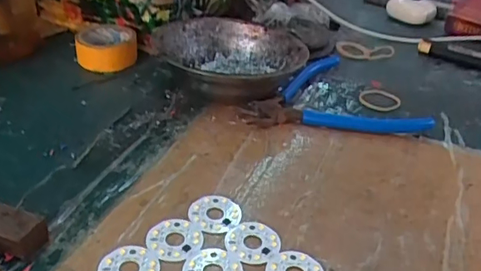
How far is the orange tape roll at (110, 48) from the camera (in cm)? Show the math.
Endpoints: (75, 49), (137, 49)
Physical span ~ 5.7 cm
Span in the image = 137 - 75 = 62 px
Focal length ~ 500 px
Depth = focal length * physical span / span in the image = 500 * 5.7 / 62 = 46.0 cm
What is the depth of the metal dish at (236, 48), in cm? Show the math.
Endpoints: (151, 51), (309, 51)
Physical span ~ 13.4 cm
Span in the image = 309 - 151 = 158 px
Depth = focal length * physical span / span in the image = 500 * 13.4 / 158 = 42.4 cm
